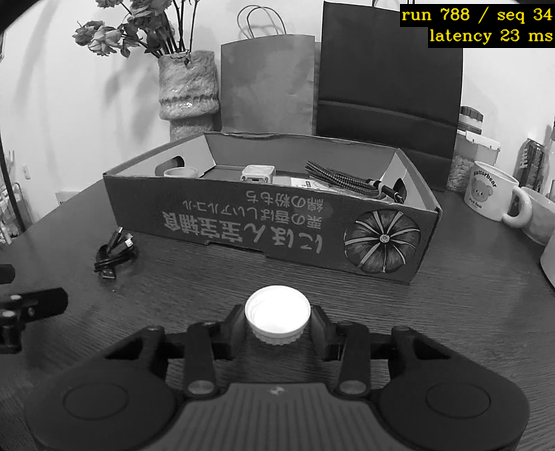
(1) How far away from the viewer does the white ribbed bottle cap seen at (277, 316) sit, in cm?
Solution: 14 centimetres
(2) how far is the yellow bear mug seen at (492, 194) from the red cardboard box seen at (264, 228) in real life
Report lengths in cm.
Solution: 38 centimetres
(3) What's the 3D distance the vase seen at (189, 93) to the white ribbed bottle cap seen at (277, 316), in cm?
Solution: 48 centimetres
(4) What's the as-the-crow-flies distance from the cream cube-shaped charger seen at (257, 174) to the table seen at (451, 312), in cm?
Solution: 27 centimetres
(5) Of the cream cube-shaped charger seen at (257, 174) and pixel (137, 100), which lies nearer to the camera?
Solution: the cream cube-shaped charger seen at (257, 174)
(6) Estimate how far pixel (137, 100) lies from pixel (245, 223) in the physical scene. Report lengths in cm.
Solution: 66 centimetres
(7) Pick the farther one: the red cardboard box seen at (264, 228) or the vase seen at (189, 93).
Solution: the vase
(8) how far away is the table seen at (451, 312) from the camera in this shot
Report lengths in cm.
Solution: 17 centimetres
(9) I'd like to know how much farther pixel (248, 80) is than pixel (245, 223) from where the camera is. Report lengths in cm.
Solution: 23 centimetres
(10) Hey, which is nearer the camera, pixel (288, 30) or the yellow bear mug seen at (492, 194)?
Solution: the yellow bear mug seen at (492, 194)
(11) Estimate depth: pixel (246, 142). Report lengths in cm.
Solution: 40 centimetres
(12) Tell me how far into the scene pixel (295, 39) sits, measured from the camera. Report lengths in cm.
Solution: 37 centimetres
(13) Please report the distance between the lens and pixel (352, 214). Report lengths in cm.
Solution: 18 centimetres
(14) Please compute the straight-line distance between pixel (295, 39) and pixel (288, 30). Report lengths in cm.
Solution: 7 centimetres
